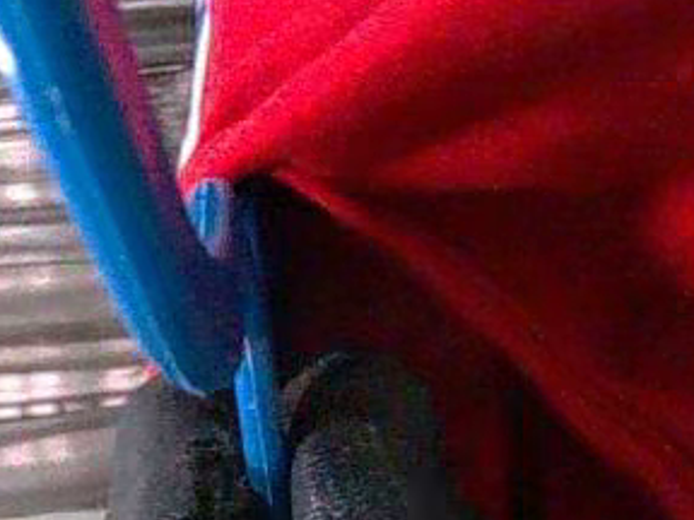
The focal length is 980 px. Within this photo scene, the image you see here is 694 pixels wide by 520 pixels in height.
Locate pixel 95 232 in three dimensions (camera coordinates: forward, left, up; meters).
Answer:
(0.053, 0.014, 0.002)

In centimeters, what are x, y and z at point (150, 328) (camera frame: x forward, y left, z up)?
(5.7, 1.2, -0.4)

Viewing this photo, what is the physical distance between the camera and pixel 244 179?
0.093m

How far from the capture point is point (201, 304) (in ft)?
0.188

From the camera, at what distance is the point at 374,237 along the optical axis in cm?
10.2

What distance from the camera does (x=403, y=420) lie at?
0.078 meters

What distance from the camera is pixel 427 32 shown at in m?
0.092

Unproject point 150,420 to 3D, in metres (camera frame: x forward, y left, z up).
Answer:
(0.077, 0.016, -0.013)

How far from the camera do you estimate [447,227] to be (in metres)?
0.108

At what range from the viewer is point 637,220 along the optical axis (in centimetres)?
11.6

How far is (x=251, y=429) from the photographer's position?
0.074 metres

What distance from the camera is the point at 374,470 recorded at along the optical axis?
70 mm
